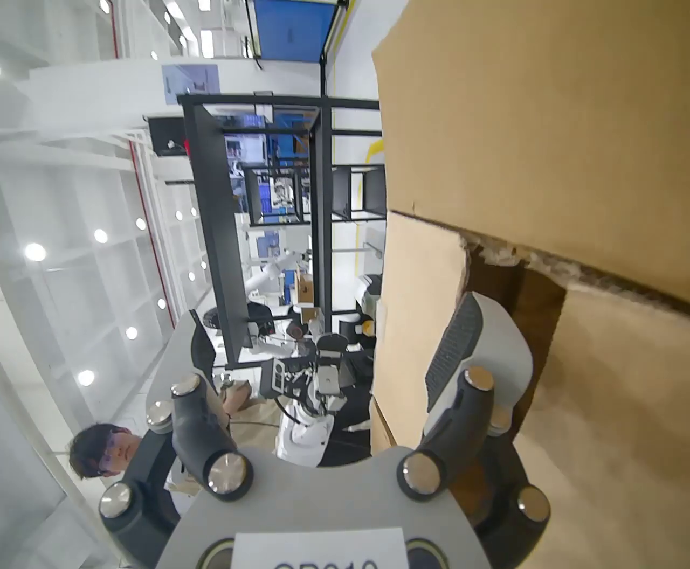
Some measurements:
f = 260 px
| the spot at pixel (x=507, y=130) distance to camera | 9.0 cm |
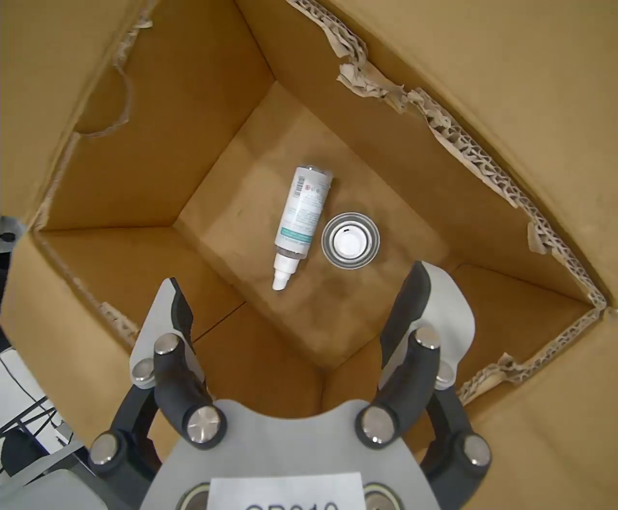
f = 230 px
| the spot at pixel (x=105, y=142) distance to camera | 17.0 cm |
